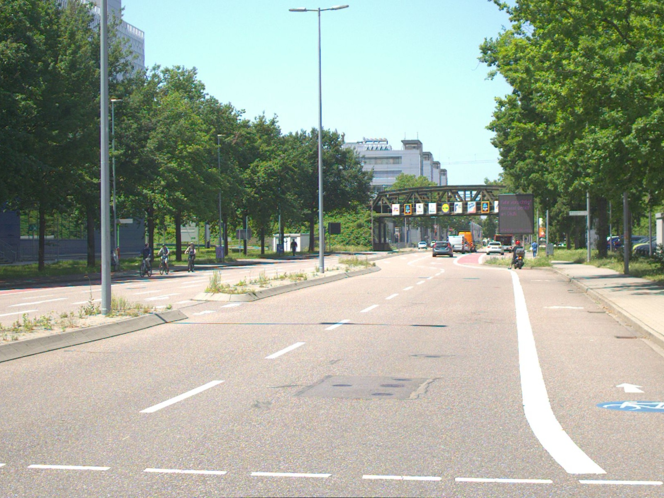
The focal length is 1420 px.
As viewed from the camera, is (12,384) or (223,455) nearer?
(223,455)

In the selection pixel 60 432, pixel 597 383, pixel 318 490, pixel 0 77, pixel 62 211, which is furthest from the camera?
pixel 62 211

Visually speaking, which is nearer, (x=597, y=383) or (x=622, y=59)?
(x=597, y=383)

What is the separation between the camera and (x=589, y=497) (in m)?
8.49

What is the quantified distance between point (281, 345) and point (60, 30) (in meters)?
53.7

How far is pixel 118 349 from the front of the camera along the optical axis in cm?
1977

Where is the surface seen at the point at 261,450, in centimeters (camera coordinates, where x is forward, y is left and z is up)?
(1034, 51, -146)

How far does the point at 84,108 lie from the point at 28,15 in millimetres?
8068

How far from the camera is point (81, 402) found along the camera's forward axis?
1318 centimetres

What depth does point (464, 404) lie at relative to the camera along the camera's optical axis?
13.4 meters

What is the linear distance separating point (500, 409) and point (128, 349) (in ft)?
25.6

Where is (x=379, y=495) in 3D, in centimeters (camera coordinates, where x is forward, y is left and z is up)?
(856, -28, -147)

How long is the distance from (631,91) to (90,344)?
63.1ft

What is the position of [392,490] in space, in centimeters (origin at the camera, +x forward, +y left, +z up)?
(869, -37, -146)

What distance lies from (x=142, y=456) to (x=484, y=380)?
22.8 ft

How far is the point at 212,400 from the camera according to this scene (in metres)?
13.5

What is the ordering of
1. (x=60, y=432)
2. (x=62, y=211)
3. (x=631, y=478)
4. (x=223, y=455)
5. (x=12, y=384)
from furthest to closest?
(x=62, y=211)
(x=12, y=384)
(x=60, y=432)
(x=223, y=455)
(x=631, y=478)

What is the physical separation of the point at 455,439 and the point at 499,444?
1.29 ft

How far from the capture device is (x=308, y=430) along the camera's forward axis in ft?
37.8

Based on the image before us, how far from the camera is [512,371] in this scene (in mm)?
17259

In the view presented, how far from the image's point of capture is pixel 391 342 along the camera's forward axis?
21704 mm

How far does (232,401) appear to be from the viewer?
1358 centimetres

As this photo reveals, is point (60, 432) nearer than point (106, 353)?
Yes
